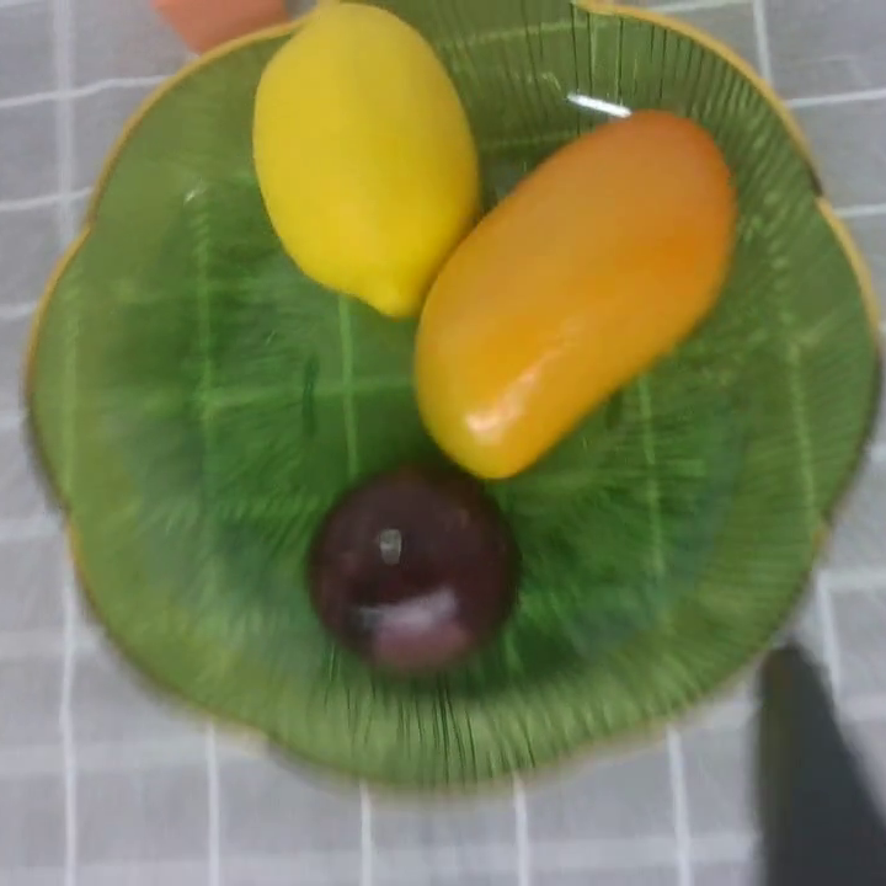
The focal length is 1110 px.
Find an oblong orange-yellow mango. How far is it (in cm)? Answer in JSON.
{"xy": [581, 278], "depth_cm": 29.7}
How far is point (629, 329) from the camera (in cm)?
30.2
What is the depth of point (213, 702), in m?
0.330
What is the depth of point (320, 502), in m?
0.363
